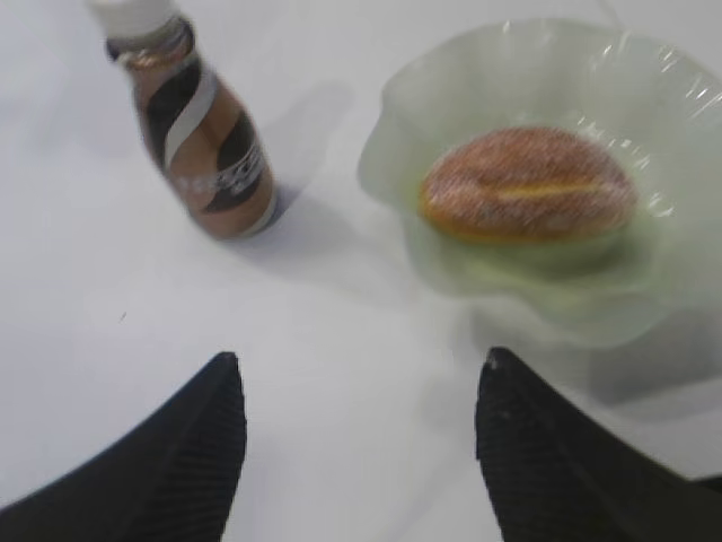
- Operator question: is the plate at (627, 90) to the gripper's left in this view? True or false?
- false
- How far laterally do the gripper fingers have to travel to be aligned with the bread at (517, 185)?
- right by 8 cm
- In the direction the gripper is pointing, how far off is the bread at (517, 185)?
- 17 cm
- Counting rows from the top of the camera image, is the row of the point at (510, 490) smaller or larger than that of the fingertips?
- larger
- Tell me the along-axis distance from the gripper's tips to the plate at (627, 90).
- 25 cm
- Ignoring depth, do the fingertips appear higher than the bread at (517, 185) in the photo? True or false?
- false
